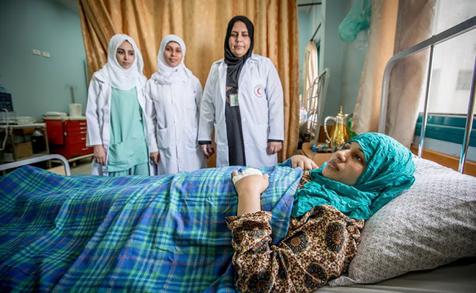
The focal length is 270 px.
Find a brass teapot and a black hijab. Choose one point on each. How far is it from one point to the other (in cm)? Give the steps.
Brass teapot: pixel (337, 131), depth ~ 159.8 cm
Black hijab: pixel (233, 58), depth ~ 176.7 cm
Offset in the image plane ~ 78.4 cm
Depth offset = 176.7 - 159.8 = 16.9 cm
Distance = sqrt(offset in the image plane**2 + depth offset**2) = sqrt(78.4**2 + 16.9**2) = 80.2 cm
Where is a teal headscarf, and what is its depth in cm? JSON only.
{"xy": [369, 184], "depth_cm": 89.7}
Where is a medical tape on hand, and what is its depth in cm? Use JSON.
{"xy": [245, 173], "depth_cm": 95.5}
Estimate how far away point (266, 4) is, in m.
1.978
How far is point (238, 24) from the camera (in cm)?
171.9
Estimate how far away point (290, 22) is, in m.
1.969
